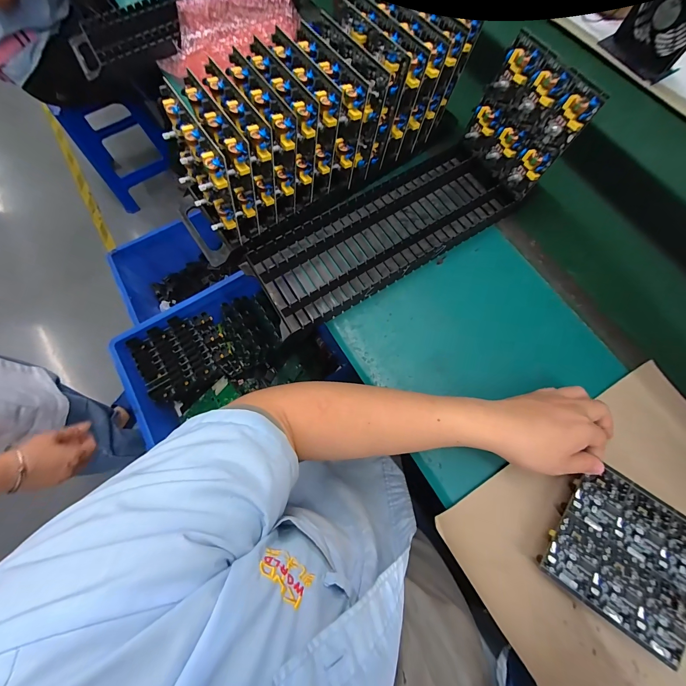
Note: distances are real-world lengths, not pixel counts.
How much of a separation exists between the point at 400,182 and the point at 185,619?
536 millimetres

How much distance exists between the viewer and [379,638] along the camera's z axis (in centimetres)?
19.5

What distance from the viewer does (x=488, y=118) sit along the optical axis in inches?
16.97

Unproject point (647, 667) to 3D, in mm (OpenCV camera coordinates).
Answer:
(303, 323, 308)

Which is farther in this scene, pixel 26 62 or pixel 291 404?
pixel 26 62

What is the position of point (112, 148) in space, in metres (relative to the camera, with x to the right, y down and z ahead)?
(-1.013, -0.857, 1.362)

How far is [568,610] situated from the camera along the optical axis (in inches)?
13.04

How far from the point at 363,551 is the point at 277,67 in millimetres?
525

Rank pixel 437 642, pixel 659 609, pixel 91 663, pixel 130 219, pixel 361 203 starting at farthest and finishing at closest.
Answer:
pixel 130 219 > pixel 361 203 > pixel 659 609 > pixel 437 642 > pixel 91 663

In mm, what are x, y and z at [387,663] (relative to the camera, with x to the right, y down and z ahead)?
(27, 195, 189)

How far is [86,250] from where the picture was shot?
1.418 m

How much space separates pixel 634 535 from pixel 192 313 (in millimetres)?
975

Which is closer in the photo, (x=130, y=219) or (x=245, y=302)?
(x=245, y=302)

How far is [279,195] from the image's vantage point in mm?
428

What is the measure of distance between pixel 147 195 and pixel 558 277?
1.560 metres

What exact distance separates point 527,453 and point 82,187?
190.9 centimetres

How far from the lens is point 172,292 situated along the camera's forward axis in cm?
124.4

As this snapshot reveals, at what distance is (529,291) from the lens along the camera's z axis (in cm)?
44.8

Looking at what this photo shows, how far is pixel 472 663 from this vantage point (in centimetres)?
30.8

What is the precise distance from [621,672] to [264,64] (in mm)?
767

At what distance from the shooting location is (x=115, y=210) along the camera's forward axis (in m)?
1.332

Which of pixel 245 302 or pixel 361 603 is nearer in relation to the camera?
pixel 361 603

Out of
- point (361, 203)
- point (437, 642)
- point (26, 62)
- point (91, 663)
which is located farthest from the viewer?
point (26, 62)
